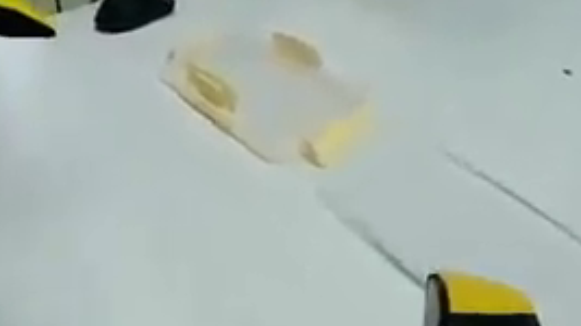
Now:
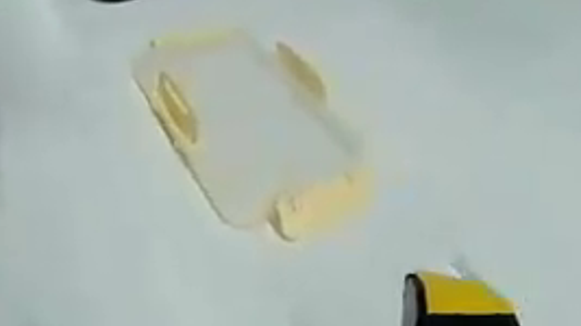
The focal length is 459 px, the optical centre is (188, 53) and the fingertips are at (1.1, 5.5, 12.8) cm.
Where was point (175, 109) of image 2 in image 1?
[210, 91]
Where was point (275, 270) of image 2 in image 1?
[312, 187]
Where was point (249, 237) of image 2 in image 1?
[288, 169]
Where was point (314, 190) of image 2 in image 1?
[332, 130]
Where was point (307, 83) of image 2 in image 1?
[305, 59]
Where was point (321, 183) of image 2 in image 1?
[337, 124]
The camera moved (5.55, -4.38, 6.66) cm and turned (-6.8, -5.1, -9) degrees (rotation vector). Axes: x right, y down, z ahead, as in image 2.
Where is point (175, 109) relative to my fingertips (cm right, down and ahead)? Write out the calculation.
Match in image 1: (210, 91)
Lens distortion: small
Without the rotation = (210, 91) rotated by (6.8, 5.1, 9) degrees = (249, 43)
Disparity in x = 249 - 175 = 74 px
Pixels from centre = 249 - 188 = 61 px
Depth = (focal length * move right - pixels from centre * move ahead) / disparity = (459 * 5.55 - 61 * 6.66) / 74 = (2547.45 - 406.26) / 74 = 2141.19 / 74 = 28.9 cm
Right of the camera = (x - centre x) * depth / focal length = (175 - 188) * 28.9 / 459 = -0.8 cm
Down from the camera = (y - centre y) * depth / focal length = (109 - 53) * 28.9 / 459 = 3.5 cm
From the fingertips = (right, down, depth) - fingertips = (-0.8, 3.5, 28.9) - (1.1, 5.5, 12.8) = (-1.9, -2.0, 16.1) cm
Would the fingertips close on that exact spot? no
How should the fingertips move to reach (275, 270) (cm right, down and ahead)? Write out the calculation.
Match in image 1: (312, 187)
Lens distortion: too large to triangulate
Depth by eye: about 21.6 cm
Right of the camera: about 4.5 cm
Down from the camera: about 11.3 cm
From the fingertips = (right, down, depth) - fingertips = (4.5, 11.3, 21.6) - (1.1, 5.5, 12.8) = (3.4, 5.8, 8.8) cm
Would the fingertips close on that exact spot? no
